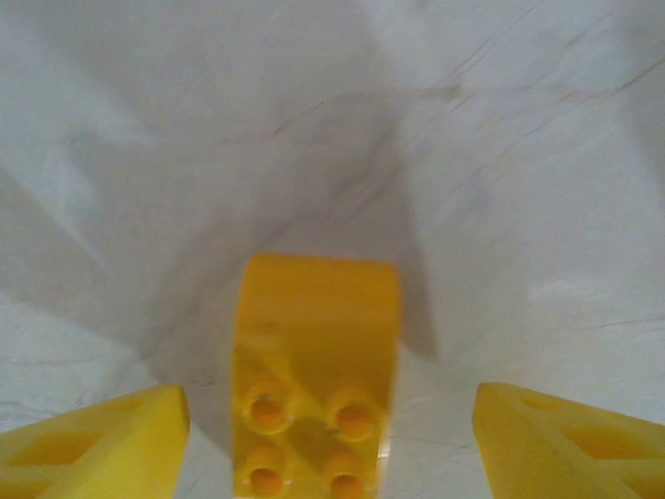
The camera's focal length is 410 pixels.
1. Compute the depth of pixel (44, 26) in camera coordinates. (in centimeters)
roughly 8 cm
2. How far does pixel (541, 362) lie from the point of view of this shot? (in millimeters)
roughly 96 mm
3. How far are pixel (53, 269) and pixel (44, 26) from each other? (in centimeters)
roughly 5 cm
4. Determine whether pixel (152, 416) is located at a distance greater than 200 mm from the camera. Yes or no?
no
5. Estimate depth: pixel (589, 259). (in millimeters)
roughly 88 mm
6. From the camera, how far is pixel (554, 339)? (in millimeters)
roughly 94 mm
